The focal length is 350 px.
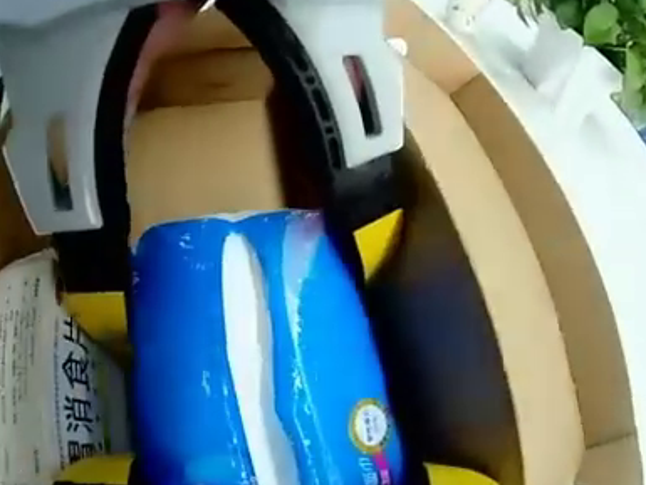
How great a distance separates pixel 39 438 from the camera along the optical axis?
0.214 feet

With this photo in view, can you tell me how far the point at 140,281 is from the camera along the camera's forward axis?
4.26 inches

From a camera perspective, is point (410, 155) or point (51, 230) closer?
point (51, 230)

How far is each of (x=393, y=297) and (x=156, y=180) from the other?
0.478 ft

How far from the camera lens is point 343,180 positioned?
0.358 ft

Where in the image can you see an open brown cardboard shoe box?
[531,348]

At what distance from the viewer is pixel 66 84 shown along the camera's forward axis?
6.2cm

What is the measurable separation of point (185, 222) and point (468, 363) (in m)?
0.106

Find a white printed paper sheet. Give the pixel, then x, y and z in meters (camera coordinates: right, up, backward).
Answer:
(44, 398), at (-0.081, -0.044, -0.073)

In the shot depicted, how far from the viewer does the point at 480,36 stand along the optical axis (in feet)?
1.671

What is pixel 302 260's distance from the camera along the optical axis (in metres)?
0.118

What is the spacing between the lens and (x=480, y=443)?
8.9 cm

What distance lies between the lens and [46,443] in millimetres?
65

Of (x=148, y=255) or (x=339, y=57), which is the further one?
(x=148, y=255)

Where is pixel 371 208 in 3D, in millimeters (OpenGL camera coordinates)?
(16, 11, -118)

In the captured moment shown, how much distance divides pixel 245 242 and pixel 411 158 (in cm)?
6.6

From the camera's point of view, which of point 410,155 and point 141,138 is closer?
point 410,155

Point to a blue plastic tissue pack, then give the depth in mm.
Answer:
[262, 398], 90 mm

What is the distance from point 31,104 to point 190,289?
0.073 meters

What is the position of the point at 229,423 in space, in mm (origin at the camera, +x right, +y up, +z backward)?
(-25, -49, -84)
